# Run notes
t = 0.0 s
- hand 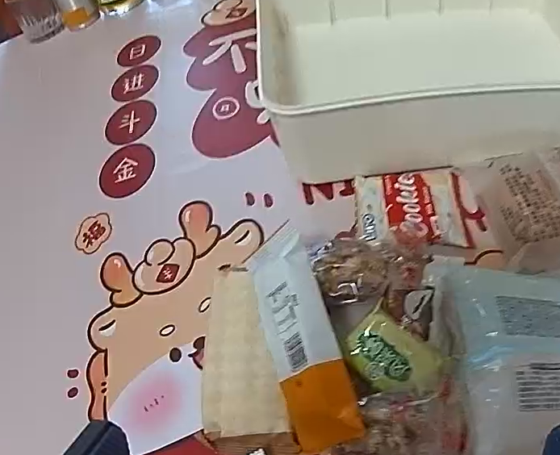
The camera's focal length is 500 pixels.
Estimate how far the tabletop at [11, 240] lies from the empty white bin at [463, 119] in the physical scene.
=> 0.385 meters
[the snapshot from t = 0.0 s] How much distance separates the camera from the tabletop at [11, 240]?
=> 0.405 meters
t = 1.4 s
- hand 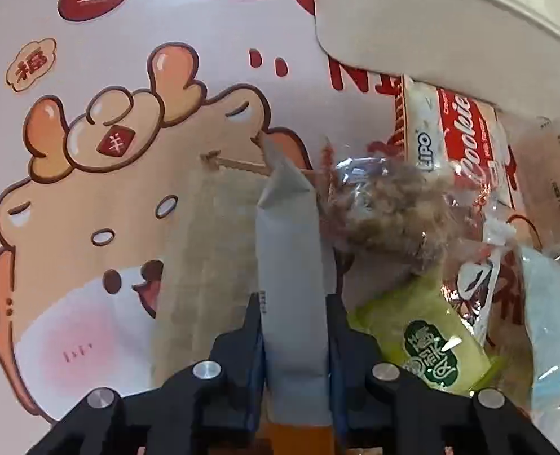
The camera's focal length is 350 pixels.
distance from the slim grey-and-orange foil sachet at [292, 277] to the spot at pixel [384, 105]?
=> 0.123 meters
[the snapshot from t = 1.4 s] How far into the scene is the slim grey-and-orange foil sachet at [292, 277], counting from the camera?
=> 0.098 meters
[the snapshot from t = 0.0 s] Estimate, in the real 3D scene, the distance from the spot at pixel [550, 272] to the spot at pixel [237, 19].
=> 0.434 meters
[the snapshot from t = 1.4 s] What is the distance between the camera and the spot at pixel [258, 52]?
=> 0.168 meters
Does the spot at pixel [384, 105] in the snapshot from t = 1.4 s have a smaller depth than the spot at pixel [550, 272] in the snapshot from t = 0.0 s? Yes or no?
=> yes
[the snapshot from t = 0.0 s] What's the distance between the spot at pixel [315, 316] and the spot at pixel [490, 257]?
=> 0.136 meters
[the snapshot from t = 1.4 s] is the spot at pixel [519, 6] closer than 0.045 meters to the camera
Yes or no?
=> no
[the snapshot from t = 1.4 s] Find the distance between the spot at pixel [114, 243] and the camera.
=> 0.135 meters
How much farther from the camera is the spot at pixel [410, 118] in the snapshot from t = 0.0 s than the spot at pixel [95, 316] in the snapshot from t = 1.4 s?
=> 0.183 meters
